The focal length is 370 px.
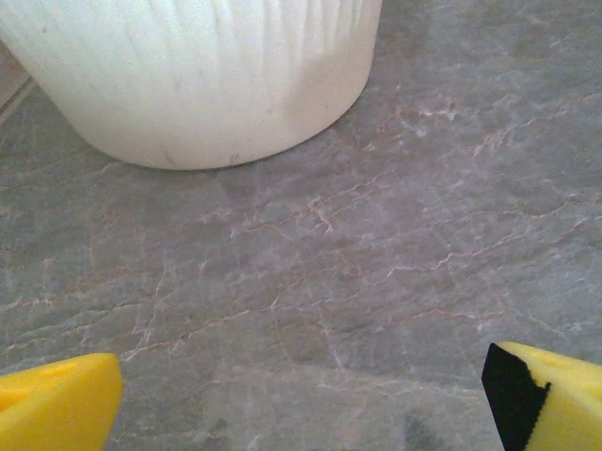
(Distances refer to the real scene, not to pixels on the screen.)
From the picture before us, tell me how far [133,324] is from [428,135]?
0.19 meters

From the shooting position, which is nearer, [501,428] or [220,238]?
[501,428]

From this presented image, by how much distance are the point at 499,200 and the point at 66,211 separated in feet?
0.76

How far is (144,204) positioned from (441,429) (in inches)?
6.86

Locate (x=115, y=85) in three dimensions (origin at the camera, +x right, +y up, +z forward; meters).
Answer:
(-0.080, 0.062, 0.163)

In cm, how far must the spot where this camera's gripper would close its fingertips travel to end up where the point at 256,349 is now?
6.3

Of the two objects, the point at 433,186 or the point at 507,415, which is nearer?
the point at 507,415

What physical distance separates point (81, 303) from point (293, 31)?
15.4 cm

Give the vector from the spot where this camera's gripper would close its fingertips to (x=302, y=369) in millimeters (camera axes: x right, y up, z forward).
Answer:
(1, -22, 52)

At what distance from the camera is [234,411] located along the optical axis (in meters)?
0.14

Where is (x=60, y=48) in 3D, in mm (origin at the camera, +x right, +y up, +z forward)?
(-98, 74, 151)

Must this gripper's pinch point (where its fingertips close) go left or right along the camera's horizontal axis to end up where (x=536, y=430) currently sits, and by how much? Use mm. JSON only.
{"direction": "right", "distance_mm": 46}

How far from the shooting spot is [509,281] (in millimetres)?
161

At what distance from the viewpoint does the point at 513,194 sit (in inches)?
7.41

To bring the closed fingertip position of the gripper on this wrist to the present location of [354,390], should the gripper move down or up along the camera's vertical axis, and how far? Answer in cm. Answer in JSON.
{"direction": "down", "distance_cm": 2.8}

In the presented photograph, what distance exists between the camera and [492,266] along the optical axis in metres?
0.17

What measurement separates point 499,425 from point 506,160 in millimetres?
157

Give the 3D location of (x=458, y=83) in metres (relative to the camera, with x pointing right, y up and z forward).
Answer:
(0.108, 0.095, 0.244)

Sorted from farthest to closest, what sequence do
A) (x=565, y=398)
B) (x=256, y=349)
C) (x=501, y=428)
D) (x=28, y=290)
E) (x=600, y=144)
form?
(x=600, y=144), (x=28, y=290), (x=256, y=349), (x=501, y=428), (x=565, y=398)

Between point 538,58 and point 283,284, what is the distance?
24.0 centimetres

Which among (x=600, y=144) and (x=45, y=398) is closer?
(x=45, y=398)

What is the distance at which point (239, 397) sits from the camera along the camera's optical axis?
141 millimetres

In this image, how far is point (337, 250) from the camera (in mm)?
176

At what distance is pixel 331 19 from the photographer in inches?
6.54

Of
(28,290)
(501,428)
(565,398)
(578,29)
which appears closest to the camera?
(565,398)

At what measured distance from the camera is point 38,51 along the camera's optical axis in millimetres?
159

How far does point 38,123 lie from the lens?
250 mm
